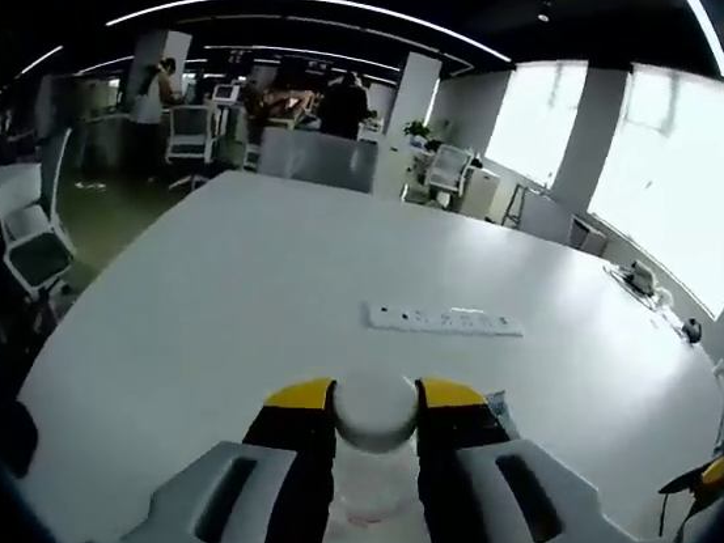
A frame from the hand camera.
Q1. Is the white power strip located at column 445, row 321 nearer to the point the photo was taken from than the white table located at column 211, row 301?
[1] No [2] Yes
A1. [1]

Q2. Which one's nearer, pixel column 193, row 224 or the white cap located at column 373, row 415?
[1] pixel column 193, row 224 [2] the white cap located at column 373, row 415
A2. [2]

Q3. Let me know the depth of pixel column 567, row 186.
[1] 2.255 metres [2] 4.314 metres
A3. [1]

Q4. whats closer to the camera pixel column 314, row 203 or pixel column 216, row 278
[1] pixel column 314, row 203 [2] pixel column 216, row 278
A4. [2]

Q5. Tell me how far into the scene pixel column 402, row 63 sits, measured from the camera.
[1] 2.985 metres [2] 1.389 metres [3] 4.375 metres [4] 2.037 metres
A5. [3]

